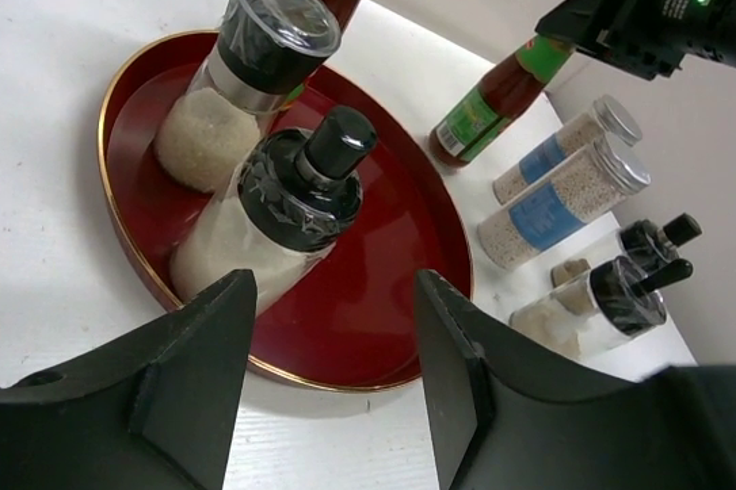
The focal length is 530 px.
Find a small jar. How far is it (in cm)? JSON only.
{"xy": [607, 117], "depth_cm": 50.1}
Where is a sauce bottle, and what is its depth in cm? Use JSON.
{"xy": [508, 90], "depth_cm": 47.9}
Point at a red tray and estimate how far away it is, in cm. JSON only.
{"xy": [339, 330], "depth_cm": 34.9}
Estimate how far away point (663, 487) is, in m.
0.038
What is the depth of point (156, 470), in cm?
8.0
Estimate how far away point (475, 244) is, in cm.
51.0
